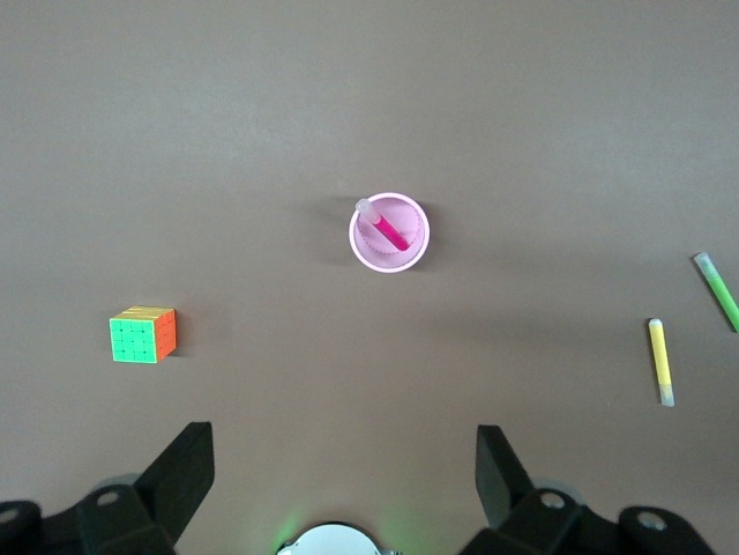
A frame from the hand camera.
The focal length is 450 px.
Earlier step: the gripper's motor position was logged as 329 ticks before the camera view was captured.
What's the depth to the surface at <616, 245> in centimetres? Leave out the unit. 59.5
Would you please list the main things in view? Cup, three markers, puzzle cube, black gripper parts
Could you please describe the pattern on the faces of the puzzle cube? Its faces are divided into a grid of small squares.
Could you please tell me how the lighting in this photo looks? Soft and rather dim, with faint shadows
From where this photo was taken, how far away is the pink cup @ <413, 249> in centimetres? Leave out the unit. 54.8
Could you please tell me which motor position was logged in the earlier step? 329 ticks
